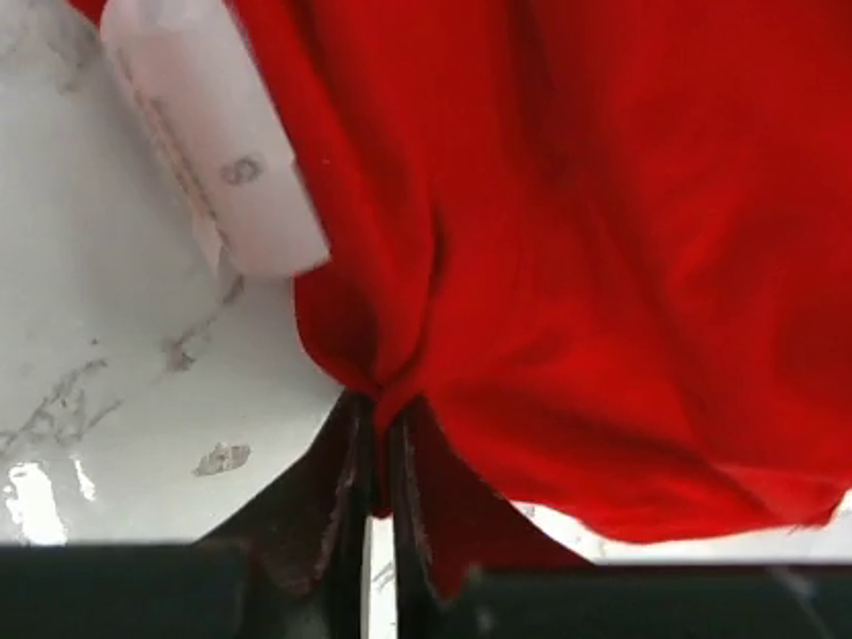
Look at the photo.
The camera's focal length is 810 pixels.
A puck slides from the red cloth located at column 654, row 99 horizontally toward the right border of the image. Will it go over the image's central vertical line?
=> No.
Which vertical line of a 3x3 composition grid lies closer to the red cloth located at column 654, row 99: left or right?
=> Right.
